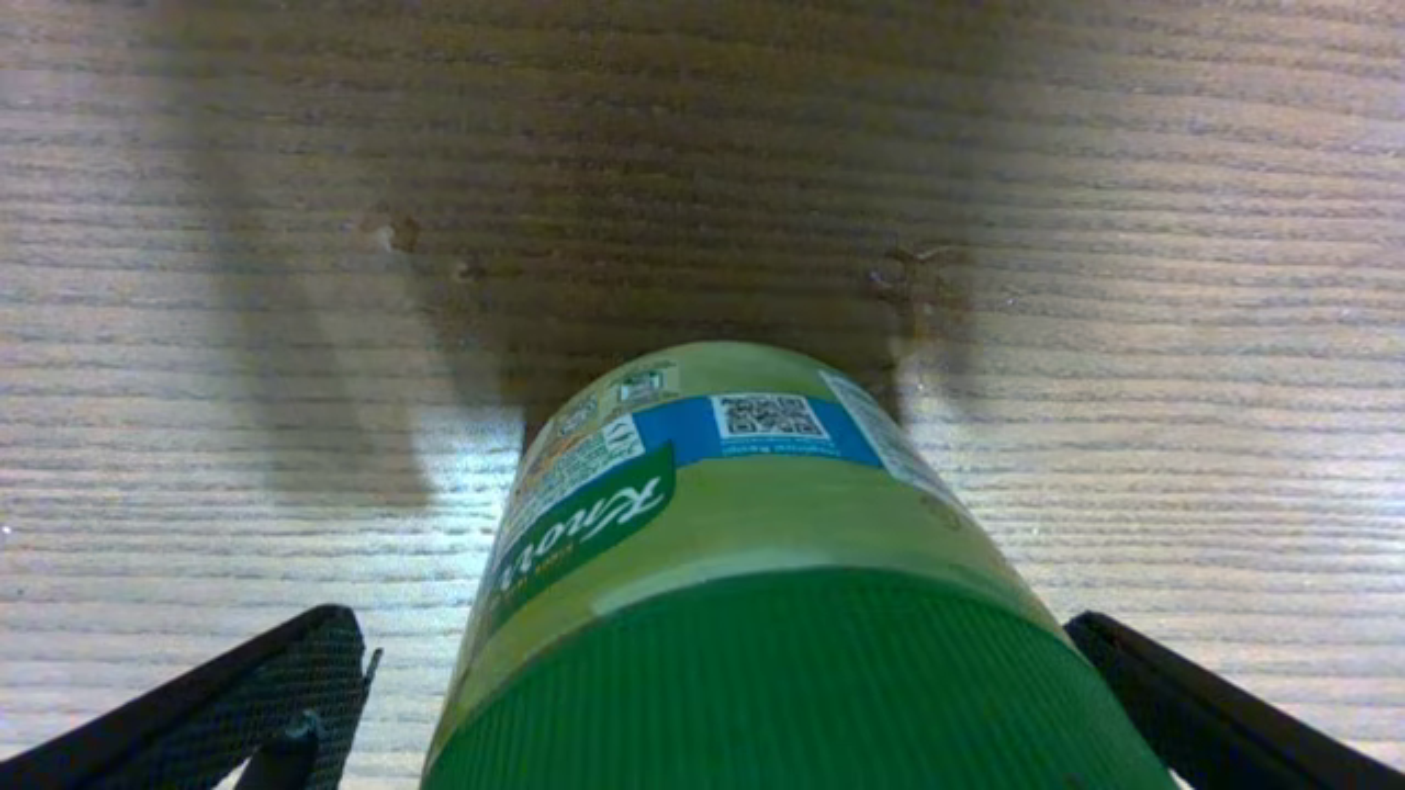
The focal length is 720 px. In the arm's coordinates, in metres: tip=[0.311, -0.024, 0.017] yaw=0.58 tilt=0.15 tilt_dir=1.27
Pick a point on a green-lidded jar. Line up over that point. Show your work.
Green-lidded jar: at (758, 624)
Spot straight below the gripper: (681, 527)
Error right in the picture ~ 0.001 m
Error up in the picture ~ 0.029 m (measured in the arm's xy plane; from this camera angle, the point appears below the landing spot)
Picture right, in the arm's axes = (cos(yaw), sin(yaw)) = (cos(0.58), sin(0.58)) = (0.836, 0.548)
Picture up, in the arm's axes = (-sin(yaw), cos(yaw)) = (-0.548, 0.836)
Move = error right * picture right + error up * picture up = 0.001 * (0.836, 0.548) + 0.029 * (-0.548, 0.836) = (-0.015, 0.025) m
New position = tip + move = (0.311, -0.024) + (-0.015, 0.025) = (0.296, 0.001) m
Length of the move = sqrt((-0.015)**2 + 0.025**2) = 0.029 m
Lined up before the move (within 0.02 m)? 0.029 >= 0.02, so no
